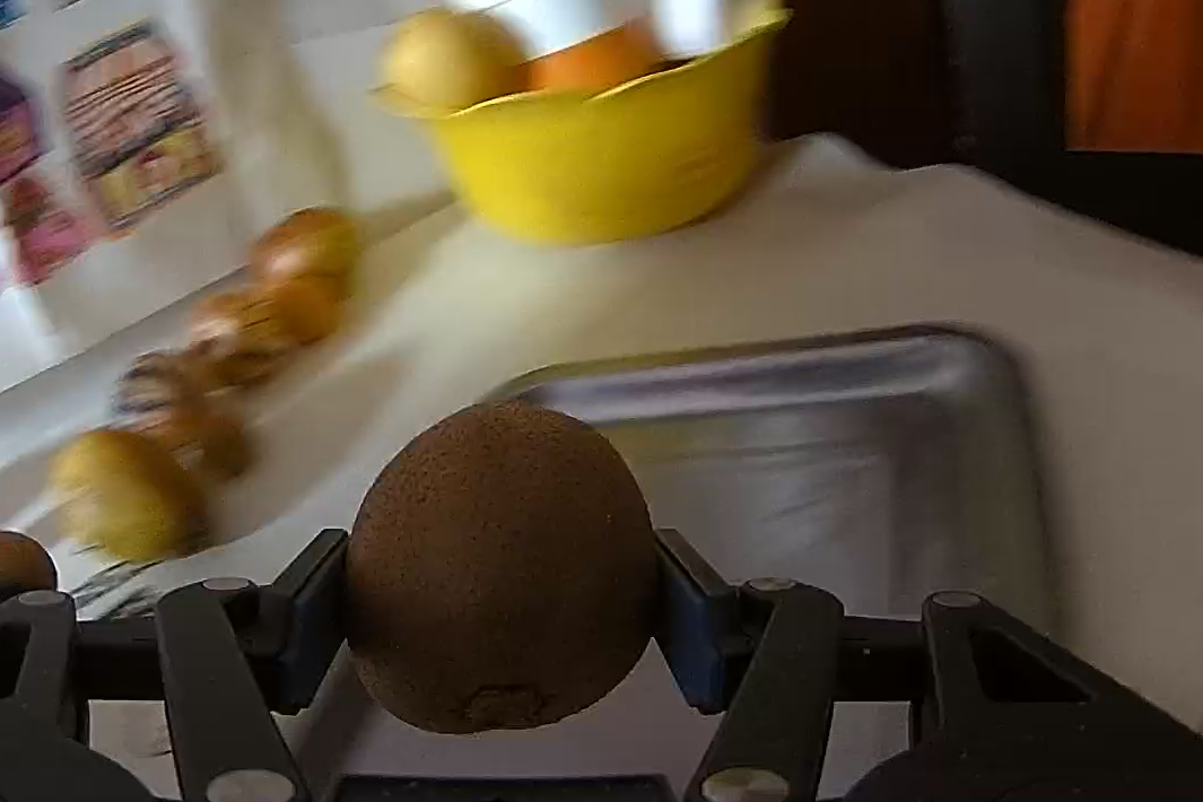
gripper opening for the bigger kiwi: 0.05 m.
